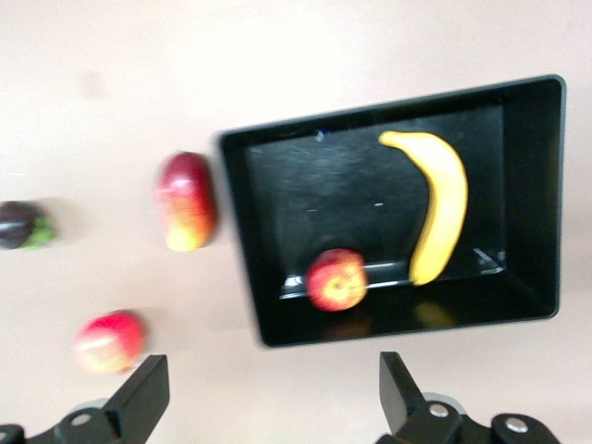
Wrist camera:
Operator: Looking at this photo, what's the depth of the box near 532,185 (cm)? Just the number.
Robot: 38.0
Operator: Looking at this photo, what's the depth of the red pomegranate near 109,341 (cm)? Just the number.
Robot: 46.4
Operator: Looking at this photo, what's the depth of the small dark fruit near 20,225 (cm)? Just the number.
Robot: 44.4
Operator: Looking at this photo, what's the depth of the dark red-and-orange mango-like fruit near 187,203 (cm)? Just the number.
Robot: 40.6
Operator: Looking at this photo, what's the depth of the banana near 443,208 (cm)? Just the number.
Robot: 40.6
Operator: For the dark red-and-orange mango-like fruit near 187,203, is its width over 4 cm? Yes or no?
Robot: Yes.
